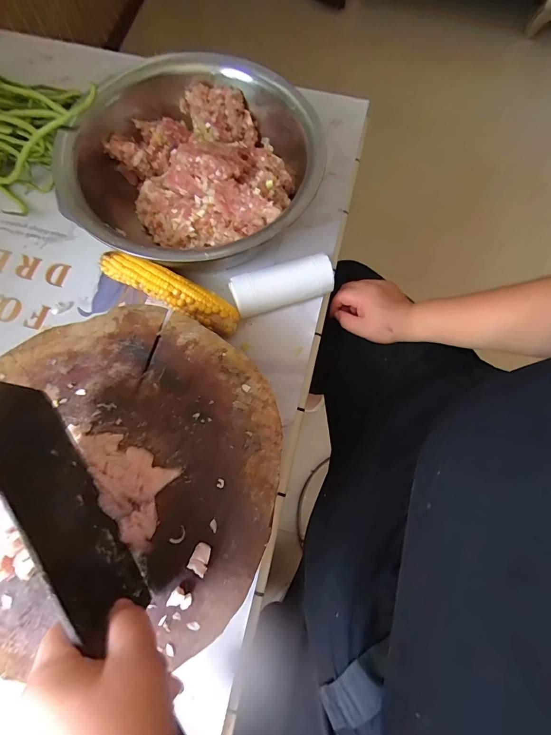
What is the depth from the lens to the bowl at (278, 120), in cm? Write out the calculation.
Edges: (52, 158), (326, 158)
Real span across the view ≈ 35.2 cm
Apparent span = 326 − 52 = 274 px
Focal length ≈ 360 px
Depth = focal length × real span ÷ apparent span = 360 × 35.2 ÷ 274 = 46.2 cm
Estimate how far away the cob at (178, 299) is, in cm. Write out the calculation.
Edges: (102, 255), (238, 325)
Real span across the view ≈ 19.0 cm
Apparent span = √((238 − 102)² + (325 − 255)²) = 153 px
Depth = focal length × real span ÷ apparent span = 360 × 19.0 ÷ 153 = 44.7 cm
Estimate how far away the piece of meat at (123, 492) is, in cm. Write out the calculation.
Edges: (79, 437), (166, 487)
Real span across the view ≈ 8.4 cm
Apparent span = √((166 − 79)² + (487 − 437)²) = 100 px
Depth = focal length × real span ÷ apparent span = 360 × 8.4 ÷ 100 = 30.2 cm
